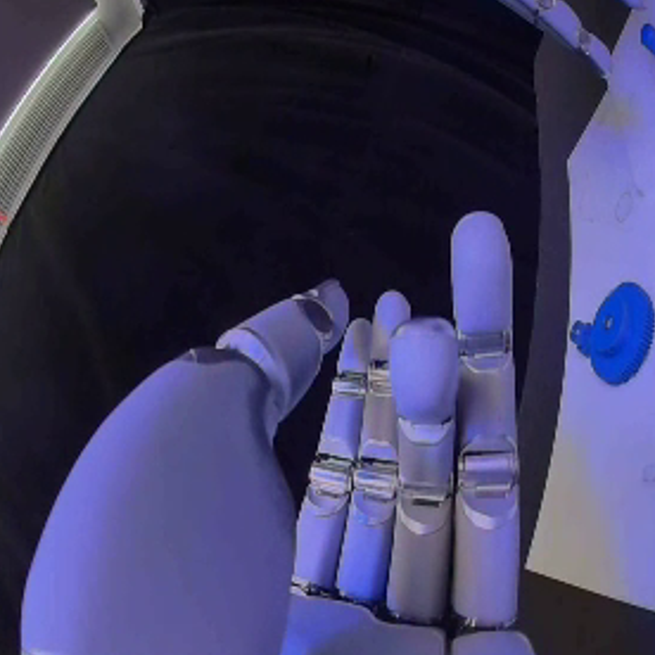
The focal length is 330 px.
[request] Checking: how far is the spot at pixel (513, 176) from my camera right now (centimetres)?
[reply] 74.5 cm
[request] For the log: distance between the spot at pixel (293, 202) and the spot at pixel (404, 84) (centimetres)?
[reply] 45.2 cm
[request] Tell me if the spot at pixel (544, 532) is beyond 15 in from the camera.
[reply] No
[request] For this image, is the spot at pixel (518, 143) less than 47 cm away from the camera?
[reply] No
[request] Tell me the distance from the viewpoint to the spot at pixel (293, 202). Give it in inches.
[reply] 29.6 in
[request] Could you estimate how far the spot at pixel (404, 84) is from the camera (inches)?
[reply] 33.1 in
